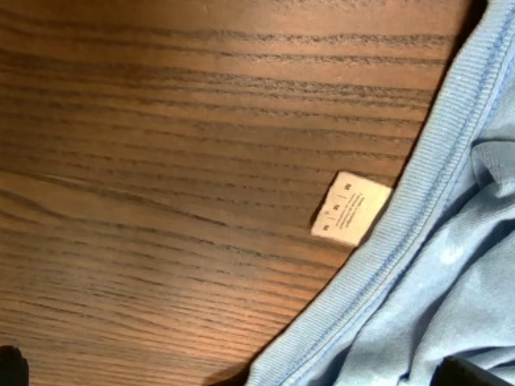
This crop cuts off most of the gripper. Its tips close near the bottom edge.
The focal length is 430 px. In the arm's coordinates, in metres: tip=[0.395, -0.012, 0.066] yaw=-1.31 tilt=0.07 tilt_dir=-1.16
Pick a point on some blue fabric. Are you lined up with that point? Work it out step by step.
Blue fabric: at (495, 277)
Where the gripper would land: (216, 224)
Gap right in the image ≈ 0.108 m
Gap up in the image ≈ -0.019 m
Image right, in the arm's axes = (cos(yaw), sin(yaw)) = (cos(-1.31), sin(-1.31)) = (0.258, -0.966)
Image up, in the arm's axes = (-sin(yaw), cos(yaw)) = (0.966, 0.258)
Move = gap right · image right + gap up · image up = 0.108 · (0.258, -0.966) + (-0.019) · (0.966, 0.258) = (0.010, -0.109) m
New position = tip + move = (0.395, -0.012) + (0.010, -0.109) = (0.405, -0.121) m
Length of the move = √(0.010² + (-0.109)²) = 0.109 m
Lined up (within 0.02 m)? 0.109 ≥ 0.02, so no
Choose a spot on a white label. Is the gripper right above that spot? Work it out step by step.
White label: at (357, 196)
Where the gripper would land: (216, 224)
Gap right in the image ≈ 0.053 m
Gap up in the image ≈ 0.010 m
Image right, in the arm's axes = (cos(yaw), sin(yaw)) = (cos(-1.31), sin(-1.31)) = (0.258, -0.966)
Image up, in the arm's axes = (-sin(yaw), cos(yaw)) = (0.966, 0.258)
Move = gap right · image right + gap up · image up = 0.053 · (0.258, -0.966) + 0.010 · (0.966, 0.258) = (0.023, -0.049) m
New position = tip + move = (0.395, -0.012) + (0.023, -0.049) = (0.418, -0.061) m
Length of the move = √(0.023² + (-0.049)²) = 0.054 m
Lined up (within 0.02 m)? 0.054 ≥ 0.02, so no
